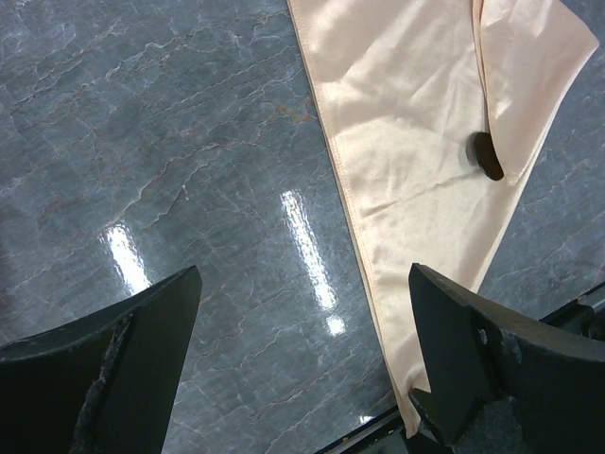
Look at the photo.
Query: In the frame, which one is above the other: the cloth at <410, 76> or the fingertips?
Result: The cloth at <410, 76> appears above the fingertips in the frame.
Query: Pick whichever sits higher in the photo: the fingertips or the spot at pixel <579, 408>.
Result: The fingertips are higher in the photo.
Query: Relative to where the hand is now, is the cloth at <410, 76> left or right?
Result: Should be right.
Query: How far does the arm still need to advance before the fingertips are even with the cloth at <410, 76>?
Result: I'd say 0.248 m.
